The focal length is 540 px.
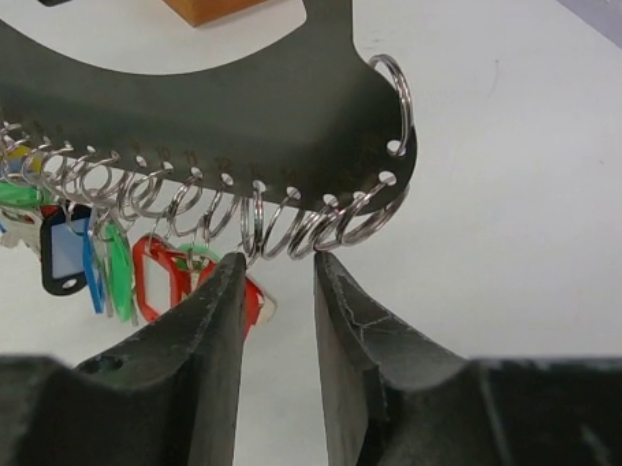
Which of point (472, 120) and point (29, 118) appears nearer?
point (29, 118)

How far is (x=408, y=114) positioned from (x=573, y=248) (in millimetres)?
309

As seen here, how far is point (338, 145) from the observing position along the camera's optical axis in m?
0.125

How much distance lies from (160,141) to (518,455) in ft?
0.431

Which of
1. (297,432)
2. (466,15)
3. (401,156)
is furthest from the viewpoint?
(466,15)

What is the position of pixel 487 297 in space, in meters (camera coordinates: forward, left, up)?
(0.341, -0.110, -0.040)

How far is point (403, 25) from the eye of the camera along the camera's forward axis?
0.497 m

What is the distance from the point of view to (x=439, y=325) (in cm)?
32.4

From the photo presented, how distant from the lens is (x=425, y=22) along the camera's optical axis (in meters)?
0.506

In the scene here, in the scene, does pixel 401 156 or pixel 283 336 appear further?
pixel 283 336

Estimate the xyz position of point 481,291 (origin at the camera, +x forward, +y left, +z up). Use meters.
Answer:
(0.343, -0.107, -0.036)

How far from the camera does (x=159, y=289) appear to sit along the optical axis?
0.604 feet

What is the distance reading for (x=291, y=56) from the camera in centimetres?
11.6

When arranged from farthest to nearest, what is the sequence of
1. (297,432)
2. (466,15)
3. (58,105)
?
(466,15) → (297,432) → (58,105)

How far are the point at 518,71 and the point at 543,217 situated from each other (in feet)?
0.553

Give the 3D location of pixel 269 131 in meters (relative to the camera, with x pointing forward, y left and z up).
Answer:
(0.130, 0.010, 0.025)

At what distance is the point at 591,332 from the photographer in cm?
33.9

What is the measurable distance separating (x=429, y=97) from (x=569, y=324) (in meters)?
0.207

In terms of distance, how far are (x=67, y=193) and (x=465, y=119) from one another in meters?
0.340

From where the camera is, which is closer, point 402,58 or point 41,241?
point 41,241

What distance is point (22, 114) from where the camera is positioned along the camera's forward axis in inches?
6.27

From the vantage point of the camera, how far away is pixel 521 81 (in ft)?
1.565

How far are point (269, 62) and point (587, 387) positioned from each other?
0.332ft
